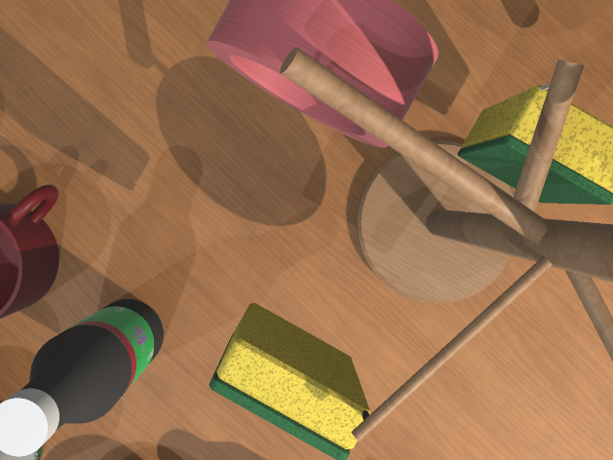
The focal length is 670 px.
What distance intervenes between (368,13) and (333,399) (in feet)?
0.555

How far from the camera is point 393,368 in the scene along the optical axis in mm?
574

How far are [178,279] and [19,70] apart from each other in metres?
0.218

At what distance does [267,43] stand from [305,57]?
0.123 feet

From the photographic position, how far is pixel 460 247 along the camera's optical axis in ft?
1.824

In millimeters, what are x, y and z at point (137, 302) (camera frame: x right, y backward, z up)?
(-141, -558, -61)

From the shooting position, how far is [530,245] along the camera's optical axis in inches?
12.39

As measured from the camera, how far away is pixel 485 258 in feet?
1.827

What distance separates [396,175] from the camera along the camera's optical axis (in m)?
0.552

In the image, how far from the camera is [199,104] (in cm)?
55.9

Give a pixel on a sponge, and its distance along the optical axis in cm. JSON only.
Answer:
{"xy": [292, 381], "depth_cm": 30.6}

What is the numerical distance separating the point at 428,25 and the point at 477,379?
0.300 m

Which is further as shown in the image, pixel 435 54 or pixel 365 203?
pixel 365 203

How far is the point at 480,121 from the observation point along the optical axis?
18.43 inches

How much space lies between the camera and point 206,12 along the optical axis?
555 mm

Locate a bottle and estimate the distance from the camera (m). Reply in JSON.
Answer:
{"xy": [78, 375], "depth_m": 0.393}

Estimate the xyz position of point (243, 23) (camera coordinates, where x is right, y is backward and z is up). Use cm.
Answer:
(-2.7, -28.9, 8.9)

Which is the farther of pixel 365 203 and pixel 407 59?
pixel 365 203
